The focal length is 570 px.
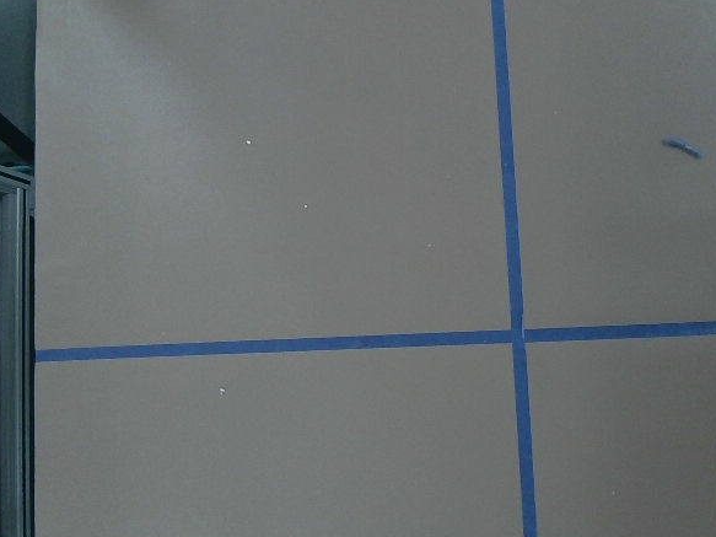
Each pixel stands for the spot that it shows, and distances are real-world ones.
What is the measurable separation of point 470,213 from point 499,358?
0.110m

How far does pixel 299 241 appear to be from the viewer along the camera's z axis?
17.49 inches

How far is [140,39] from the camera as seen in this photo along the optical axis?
47.3 centimetres

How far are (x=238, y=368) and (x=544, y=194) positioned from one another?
0.267m

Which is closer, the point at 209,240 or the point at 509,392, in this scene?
the point at 509,392

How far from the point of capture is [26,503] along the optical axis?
20.12 inches

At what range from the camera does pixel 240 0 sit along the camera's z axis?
1.521 ft

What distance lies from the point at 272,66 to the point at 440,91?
0.135 metres

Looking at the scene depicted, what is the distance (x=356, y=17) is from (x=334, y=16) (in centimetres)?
1.8

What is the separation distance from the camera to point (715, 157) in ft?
1.333

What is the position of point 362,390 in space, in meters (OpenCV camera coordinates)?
(0.004, 0.092, 0.430)

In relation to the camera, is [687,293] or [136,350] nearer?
[687,293]

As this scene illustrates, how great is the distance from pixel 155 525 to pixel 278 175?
0.952ft

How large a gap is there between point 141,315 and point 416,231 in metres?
0.228

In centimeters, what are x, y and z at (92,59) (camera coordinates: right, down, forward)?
(-22.0, -17.3, 47.8)

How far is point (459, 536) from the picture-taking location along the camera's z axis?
1.358 feet

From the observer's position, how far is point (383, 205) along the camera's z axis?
437 millimetres

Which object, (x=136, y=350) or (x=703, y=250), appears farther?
(x=136, y=350)

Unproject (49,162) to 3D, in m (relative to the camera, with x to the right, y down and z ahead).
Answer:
(-0.255, -0.087, 0.477)

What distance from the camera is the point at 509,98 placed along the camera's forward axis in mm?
429

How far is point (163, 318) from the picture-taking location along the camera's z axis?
0.455 metres
